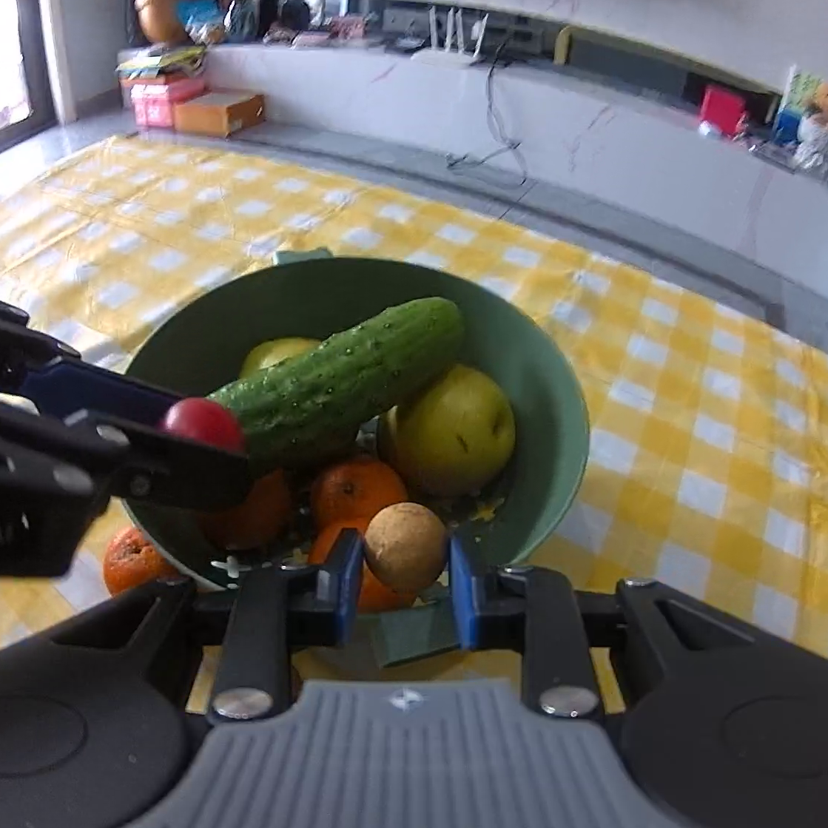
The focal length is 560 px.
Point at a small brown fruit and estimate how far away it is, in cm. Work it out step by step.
Location: (406, 546)
Opposite edges: (381, 583), (431, 511)
Apparent size = sqrt((431 - 381)**2 + (583 - 511)**2) = 88 px
True size ~ 2.3 cm
Distance = focal length * true size / apparent size = 560 * 2.3 / 88 = 14.6 cm
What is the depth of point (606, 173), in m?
1.41
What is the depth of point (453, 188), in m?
1.45
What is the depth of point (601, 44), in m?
1.37
